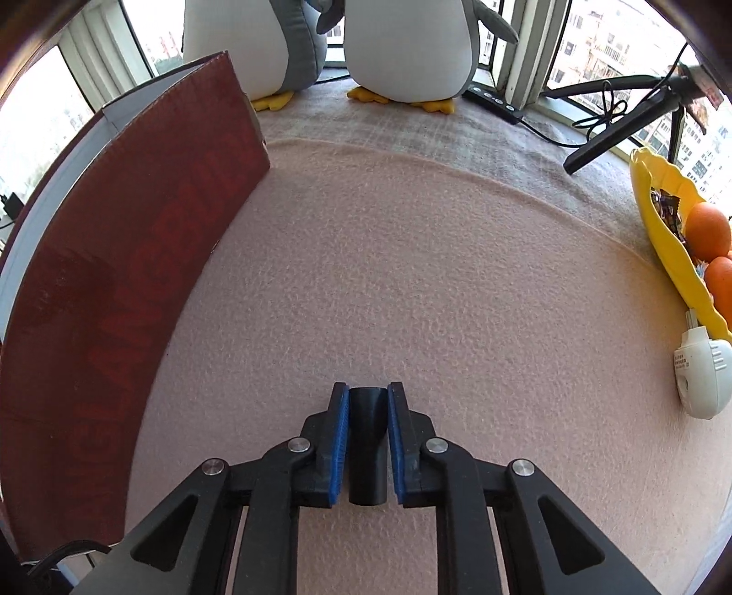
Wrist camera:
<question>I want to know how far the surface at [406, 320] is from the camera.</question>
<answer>It's roughly 140mm from the lens.</answer>
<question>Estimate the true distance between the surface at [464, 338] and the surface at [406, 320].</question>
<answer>roughly 30mm</answer>
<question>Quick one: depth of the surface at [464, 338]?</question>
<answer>The surface at [464, 338] sits about 135mm away.</answer>
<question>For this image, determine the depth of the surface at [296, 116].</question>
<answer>Maybe 212mm.</answer>
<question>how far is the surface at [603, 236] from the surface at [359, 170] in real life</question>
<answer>They're about 194mm apart.</answer>
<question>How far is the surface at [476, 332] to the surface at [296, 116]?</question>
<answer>245mm or so.</answer>
